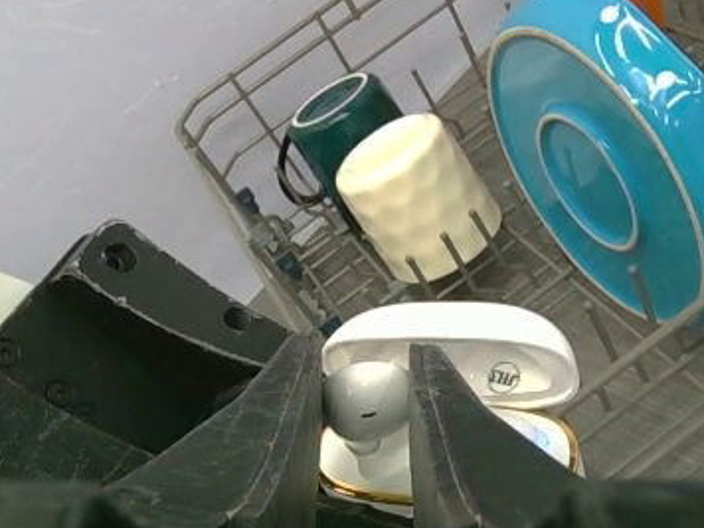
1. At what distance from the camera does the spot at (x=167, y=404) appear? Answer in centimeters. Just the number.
19.1
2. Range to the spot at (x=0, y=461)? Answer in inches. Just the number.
5.9
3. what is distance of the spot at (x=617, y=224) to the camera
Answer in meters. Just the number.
0.383
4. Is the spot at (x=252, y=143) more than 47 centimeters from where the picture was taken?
yes
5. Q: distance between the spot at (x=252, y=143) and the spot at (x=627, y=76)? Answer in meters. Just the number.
0.417
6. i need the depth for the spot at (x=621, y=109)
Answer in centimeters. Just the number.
31.9
